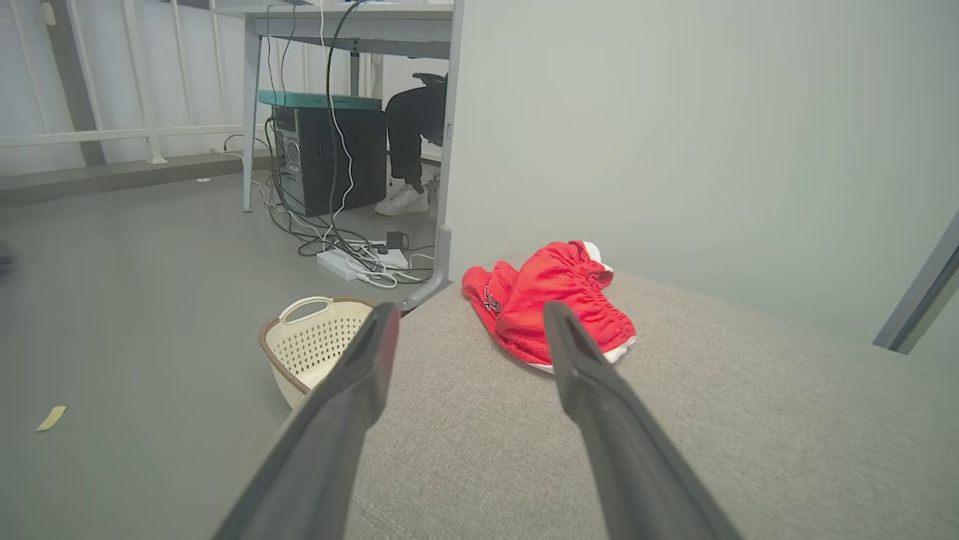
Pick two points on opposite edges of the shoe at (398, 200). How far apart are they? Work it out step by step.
True size: about 28.3 cm
Edges: (377, 203), (428, 197)
Size in pixels = sqrt((428 - 377)^2 + (203 - 197)^2) = 51 px
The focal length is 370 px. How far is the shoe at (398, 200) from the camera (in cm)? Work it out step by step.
Depth = focal length * true size / size in pixels = 370 * 28.3 / 51 = 205.3 cm
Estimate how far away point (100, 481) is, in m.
0.549
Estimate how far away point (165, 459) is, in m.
0.598
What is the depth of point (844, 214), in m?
0.612
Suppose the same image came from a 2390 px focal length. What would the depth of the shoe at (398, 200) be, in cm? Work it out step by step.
Depth = focal length * true size / size in pixels = 2390 * 28.3 / 51 = 1326.2 cm
